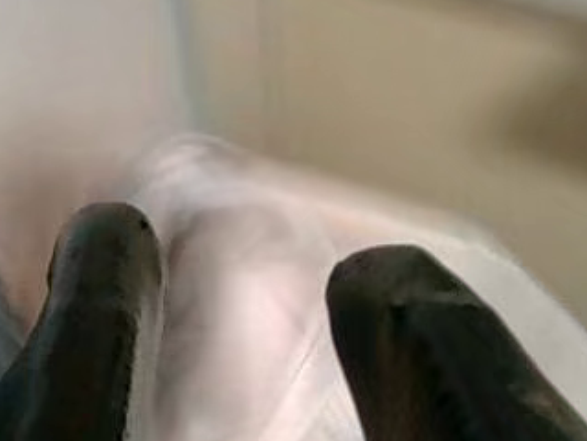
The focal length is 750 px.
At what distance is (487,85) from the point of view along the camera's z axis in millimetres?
328

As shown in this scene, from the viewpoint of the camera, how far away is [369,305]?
8.7 centimetres

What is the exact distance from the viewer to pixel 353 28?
0.345 m

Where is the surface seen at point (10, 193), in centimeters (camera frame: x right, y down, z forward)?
(-15.1, -1.4, 38.1)

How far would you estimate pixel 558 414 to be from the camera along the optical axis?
66mm

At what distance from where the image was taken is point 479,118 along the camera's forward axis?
34.4 cm

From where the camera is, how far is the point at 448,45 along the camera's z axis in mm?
324

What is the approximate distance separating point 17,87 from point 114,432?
0.331 meters

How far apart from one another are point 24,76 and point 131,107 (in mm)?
92

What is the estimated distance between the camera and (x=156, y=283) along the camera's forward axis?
0.090 m

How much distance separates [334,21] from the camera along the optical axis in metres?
0.348

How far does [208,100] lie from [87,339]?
379mm

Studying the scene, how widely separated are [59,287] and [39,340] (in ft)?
0.037

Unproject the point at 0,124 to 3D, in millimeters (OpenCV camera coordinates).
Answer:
(-145, -48, 355)

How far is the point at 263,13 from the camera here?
1.205 feet

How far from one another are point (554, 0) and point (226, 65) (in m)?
0.183

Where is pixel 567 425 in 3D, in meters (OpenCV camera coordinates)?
(0.023, 0.017, 0.066)

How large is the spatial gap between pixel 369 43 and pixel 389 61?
1.3 centimetres
